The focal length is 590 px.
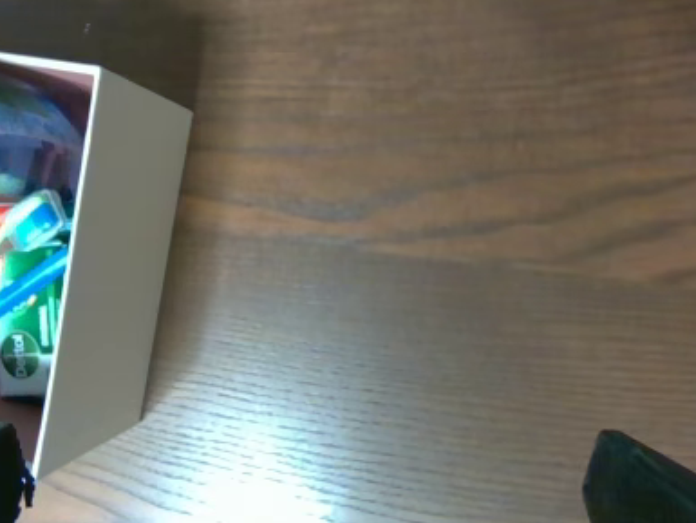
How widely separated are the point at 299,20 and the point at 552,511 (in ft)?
0.94

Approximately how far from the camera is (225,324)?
0.33m

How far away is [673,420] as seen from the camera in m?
0.29

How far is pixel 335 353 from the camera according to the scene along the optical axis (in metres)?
0.32

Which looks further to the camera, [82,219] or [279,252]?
[279,252]

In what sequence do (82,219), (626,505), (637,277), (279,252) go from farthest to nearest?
1. (279,252)
2. (637,277)
3. (82,219)
4. (626,505)

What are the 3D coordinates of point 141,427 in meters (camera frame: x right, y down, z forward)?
(-0.124, 0.100, 0.342)

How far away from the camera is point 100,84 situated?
24.2 centimetres

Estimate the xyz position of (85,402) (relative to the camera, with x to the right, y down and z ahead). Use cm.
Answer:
(-13.0, 7.0, 27.9)

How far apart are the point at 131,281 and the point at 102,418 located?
0.07m

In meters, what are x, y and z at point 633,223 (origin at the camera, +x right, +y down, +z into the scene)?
(0.135, -0.018, 0.292)

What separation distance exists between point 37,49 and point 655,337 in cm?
38.3

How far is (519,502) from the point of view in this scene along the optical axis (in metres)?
0.30

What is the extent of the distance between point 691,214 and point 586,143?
0.06 metres

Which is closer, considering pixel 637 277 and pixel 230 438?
pixel 637 277

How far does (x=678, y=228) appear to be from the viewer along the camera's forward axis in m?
0.29

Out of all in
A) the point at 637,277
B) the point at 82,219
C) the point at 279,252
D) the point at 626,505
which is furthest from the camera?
the point at 279,252

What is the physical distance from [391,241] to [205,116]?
0.13m

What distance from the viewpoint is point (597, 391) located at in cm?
29.7

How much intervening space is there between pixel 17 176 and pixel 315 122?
155mm

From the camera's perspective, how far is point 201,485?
33.6cm

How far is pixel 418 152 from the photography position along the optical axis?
1.012 feet

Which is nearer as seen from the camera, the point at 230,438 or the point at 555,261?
the point at 555,261
